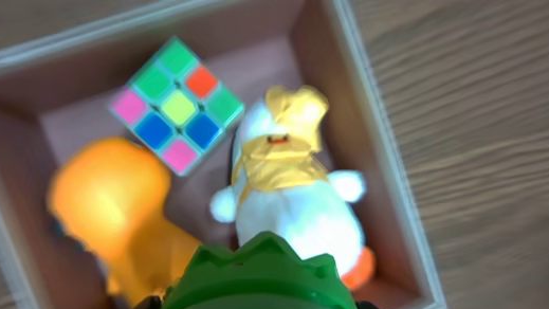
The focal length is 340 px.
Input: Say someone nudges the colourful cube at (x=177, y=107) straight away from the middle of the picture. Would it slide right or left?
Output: Left
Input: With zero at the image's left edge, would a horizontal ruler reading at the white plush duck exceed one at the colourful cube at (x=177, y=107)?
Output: Yes
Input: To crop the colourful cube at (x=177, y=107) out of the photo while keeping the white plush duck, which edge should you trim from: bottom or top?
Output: Top
